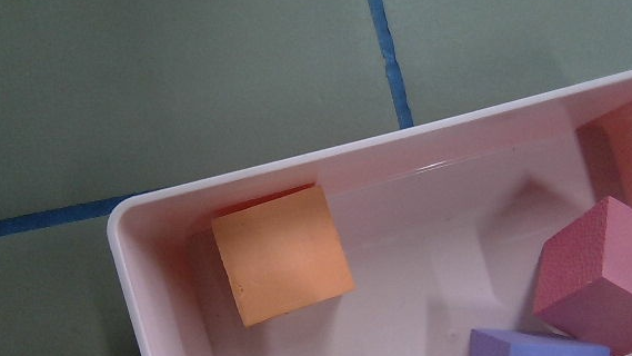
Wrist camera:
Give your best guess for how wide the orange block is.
Around 61 mm, I'd say.
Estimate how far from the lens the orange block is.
Close to 275 mm.
